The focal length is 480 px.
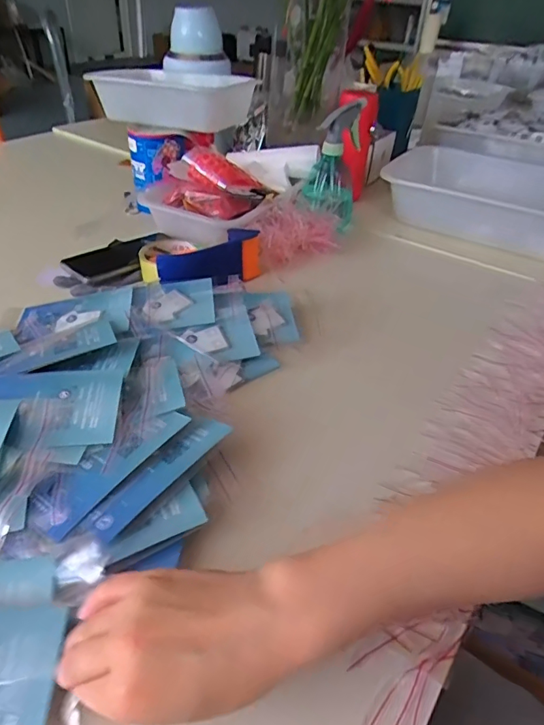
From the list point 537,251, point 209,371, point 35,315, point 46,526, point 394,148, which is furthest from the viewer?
point 394,148

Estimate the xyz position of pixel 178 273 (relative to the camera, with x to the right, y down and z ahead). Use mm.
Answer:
(-115, -109, 590)

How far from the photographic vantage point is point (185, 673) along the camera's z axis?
220 millimetres

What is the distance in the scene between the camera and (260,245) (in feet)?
2.156

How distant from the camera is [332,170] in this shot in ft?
2.397

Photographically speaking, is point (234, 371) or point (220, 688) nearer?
point (220, 688)

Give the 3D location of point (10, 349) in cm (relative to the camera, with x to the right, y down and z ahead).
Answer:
(-27.1, -1.4, 49.2)

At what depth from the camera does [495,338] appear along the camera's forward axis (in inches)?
22.89

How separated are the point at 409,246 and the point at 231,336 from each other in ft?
1.317

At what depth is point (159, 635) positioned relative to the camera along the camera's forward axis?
226 millimetres

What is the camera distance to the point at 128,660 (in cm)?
22.0

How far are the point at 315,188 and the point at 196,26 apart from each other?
0.378 meters

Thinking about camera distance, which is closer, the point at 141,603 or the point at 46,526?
the point at 141,603

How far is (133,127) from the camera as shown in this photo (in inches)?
30.30

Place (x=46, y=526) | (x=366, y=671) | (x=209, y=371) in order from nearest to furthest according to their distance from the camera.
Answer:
(x=366, y=671)
(x=46, y=526)
(x=209, y=371)

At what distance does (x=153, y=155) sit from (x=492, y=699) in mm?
814

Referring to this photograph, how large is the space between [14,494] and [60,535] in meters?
0.050

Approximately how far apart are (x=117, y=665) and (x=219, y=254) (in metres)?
0.471

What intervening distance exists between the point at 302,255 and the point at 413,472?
381 mm

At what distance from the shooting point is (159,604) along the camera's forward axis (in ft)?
0.782

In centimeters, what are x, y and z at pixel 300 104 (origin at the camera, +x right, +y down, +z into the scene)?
(4.6, -42.2, 80.1)

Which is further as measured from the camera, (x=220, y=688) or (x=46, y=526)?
(x=46, y=526)

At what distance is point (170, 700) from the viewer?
0.706 ft
